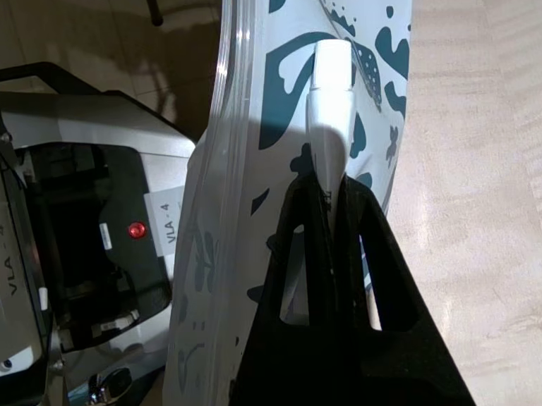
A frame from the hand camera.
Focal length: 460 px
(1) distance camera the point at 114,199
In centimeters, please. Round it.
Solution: 73 cm
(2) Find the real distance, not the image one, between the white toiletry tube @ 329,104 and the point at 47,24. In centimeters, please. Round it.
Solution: 107 cm
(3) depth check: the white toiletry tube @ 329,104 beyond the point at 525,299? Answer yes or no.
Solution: no
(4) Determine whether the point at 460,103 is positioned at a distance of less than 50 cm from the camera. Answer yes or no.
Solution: yes
